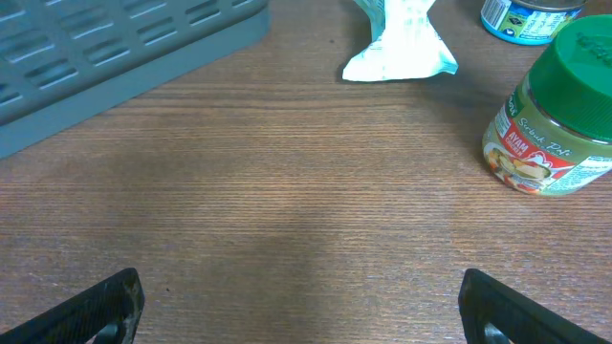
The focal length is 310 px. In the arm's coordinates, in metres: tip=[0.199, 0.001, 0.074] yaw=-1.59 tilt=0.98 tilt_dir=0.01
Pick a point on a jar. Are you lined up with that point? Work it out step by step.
Jar: at (547, 139)
Where the gripper would land, going straight down: (309, 317)
Gap right in the picture: about 0.127 m
Gap up in the picture: about 0.079 m
Picture right, in the arm's axes = (cos(yaw), sin(yaw)) = (cos(-1.59), sin(-1.59)) = (-0.019, -1.000)
Picture up, in the arm's axes = (-sin(yaw), cos(yaw)) = (1.000, -0.019)
Move = gap right * picture right + gap up * picture up = 0.127 * (-0.019, -1.000) + 0.079 * (1.000, -0.019) = (0.077, -0.129) m
New position = tip + move = (0.199, 0.001) + (0.077, -0.129) = (0.276, -0.128) m
Length of the move = sqrt(0.077^2 + (-0.129)^2) = 0.150 m
Lined up (within 0.02 m)? 0.150 >= 0.02, so no
